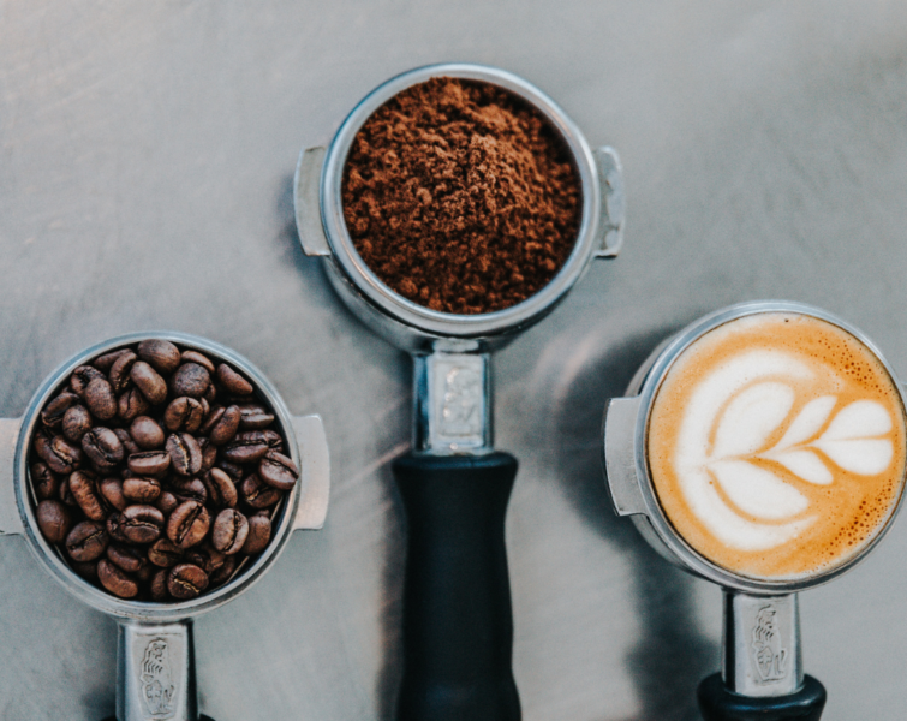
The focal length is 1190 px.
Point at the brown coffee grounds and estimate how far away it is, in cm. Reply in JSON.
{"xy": [460, 196], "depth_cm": 29.5}
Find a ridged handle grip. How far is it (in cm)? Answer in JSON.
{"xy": [457, 590], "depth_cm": 30.5}
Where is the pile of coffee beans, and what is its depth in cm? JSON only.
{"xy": [157, 472], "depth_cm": 28.3}
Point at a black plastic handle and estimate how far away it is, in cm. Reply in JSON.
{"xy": [759, 707], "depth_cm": 30.7}
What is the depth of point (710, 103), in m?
0.348
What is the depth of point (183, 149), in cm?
32.6
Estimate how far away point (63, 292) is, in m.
0.322
